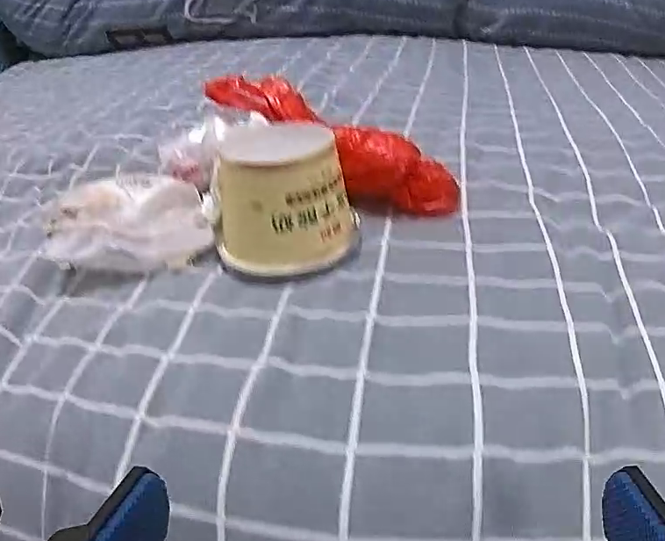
Find the distance between the spot at pixel (174, 9) and the camera. Use inches.
Answer: 35.7
Give a pixel on a red plastic bag, and its distance along the optical axis in inches.
Answer: (391, 176), 13.4 inches
Estimate how far from the lens the spot at pixel (325, 256) is. Use inches.
Answer: 11.9
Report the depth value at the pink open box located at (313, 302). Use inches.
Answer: not in this picture
